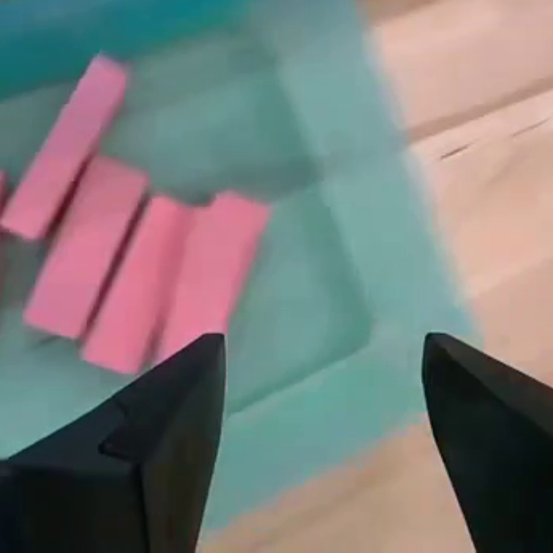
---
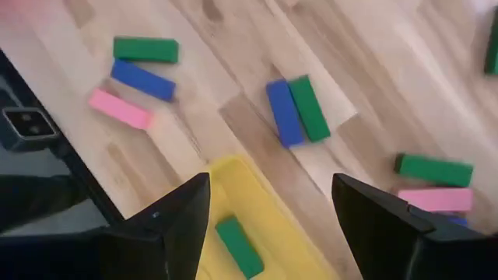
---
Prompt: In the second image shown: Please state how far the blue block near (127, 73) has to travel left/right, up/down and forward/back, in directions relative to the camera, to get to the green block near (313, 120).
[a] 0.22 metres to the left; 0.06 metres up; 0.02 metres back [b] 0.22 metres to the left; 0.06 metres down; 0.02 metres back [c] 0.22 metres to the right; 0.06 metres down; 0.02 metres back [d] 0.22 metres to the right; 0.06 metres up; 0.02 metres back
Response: c

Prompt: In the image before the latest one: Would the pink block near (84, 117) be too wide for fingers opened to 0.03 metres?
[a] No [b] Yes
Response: a

